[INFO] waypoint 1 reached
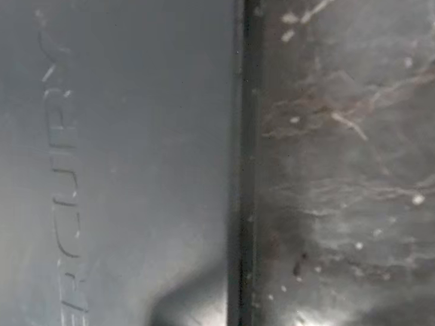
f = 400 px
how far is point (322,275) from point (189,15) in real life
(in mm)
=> 65 mm
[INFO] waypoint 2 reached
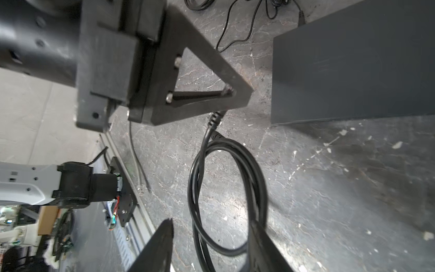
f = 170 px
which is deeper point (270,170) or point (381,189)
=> Point (270,170)
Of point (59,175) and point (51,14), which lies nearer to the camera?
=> Point (51,14)
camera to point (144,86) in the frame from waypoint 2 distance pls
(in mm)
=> 101 mm
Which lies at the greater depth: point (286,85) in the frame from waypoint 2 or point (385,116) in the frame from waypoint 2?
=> Point (286,85) in the frame from waypoint 2
